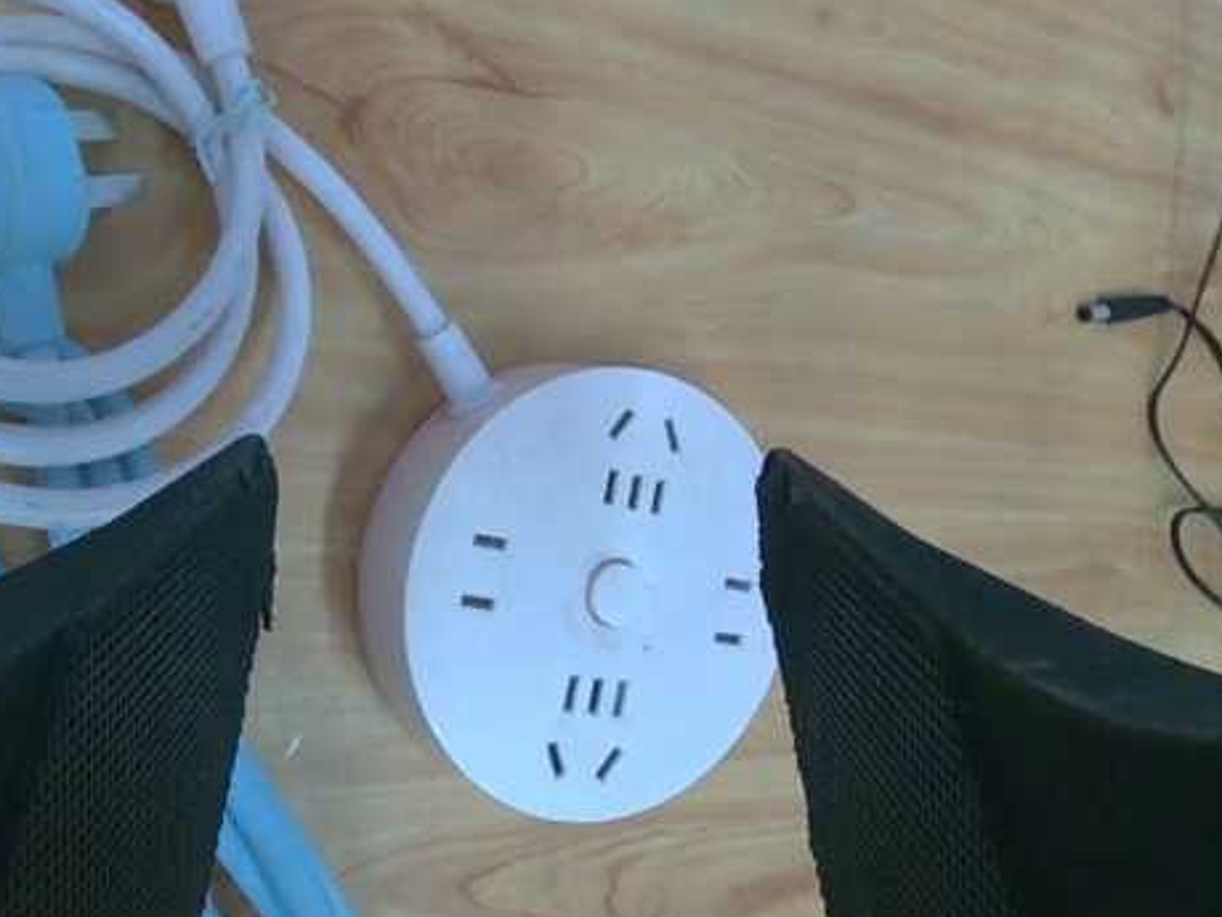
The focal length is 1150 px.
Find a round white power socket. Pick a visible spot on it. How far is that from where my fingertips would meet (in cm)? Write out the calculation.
Where the fingertips would meet: pixel (509, 468), depth: about 14.9 cm
Round white power socket: pixel (567, 644), depth: about 24.8 cm
Forward = object depth - fingertip depth = 24.8 - 14.9 = 9.9 cm
Right of the fingertips: about 1.2 cm
Down from the fingertips: about 5.1 cm
Distance = sqrt(forward^2 + right^2 + down^2) = sqrt(9.9^2 + 1.2^2 + 5.1^2) = 11.2 cm
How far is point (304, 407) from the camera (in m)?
0.253
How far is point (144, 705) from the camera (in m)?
0.104
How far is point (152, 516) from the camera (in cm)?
11.6
